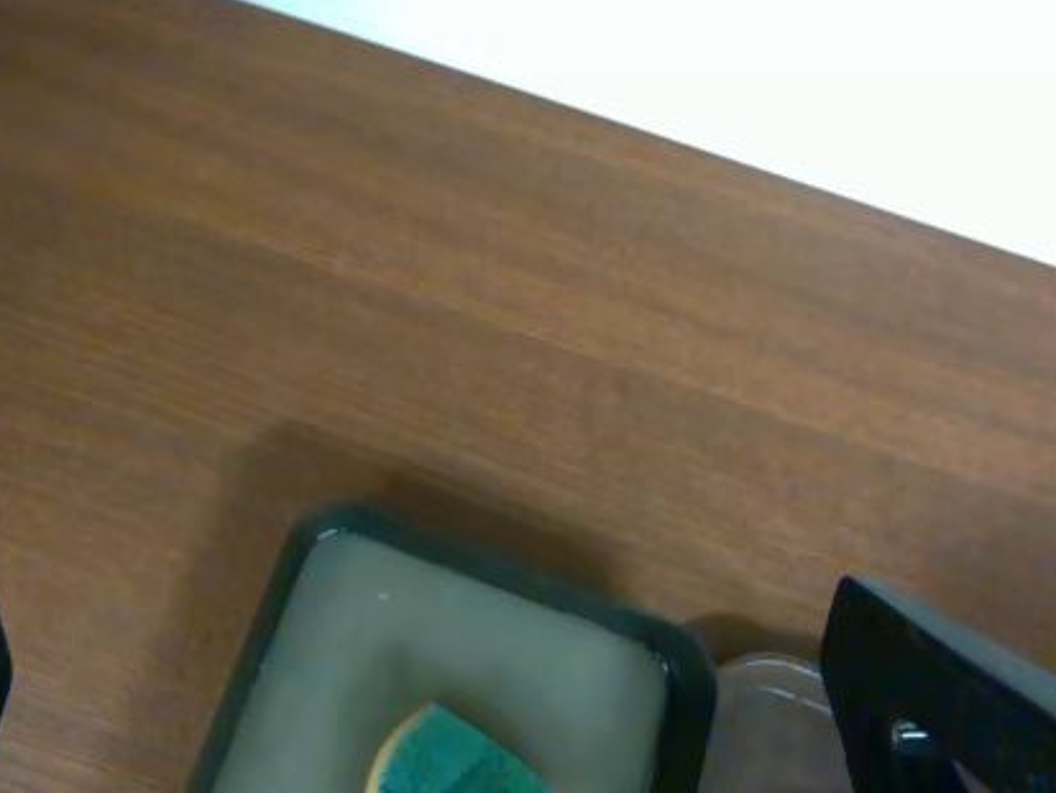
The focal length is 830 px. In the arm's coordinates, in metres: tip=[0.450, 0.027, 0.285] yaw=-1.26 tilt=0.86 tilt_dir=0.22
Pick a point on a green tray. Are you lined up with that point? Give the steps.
Green tray: at (343, 543)
Going straight down, the gripper lands at: (349, 670)
Offset right in the picture: about -0.005 m
Offset up in the picture: about 0.054 m
Picture right, in the arm's axes = (cos(yaw), sin(yaw)) = (cos(-1.26), sin(-1.26)) = (0.306, -0.952)
Picture up, in the arm's axes = (-sin(yaw), cos(yaw)) = (0.952, 0.306)
Move = offset right * picture right + offset up * picture up = -0.005 * (0.306, -0.952) + 0.054 * (0.952, 0.306) = (0.050, 0.021) m
Target = tip + move = (0.450, 0.027) + (0.050, 0.021) = (0.500, 0.048) m
Length of the move = sqrt(0.050^2 + 0.021^2) = 0.054 m
Lined up (within 0.02 m)? 0.054 >= 0.02, so no
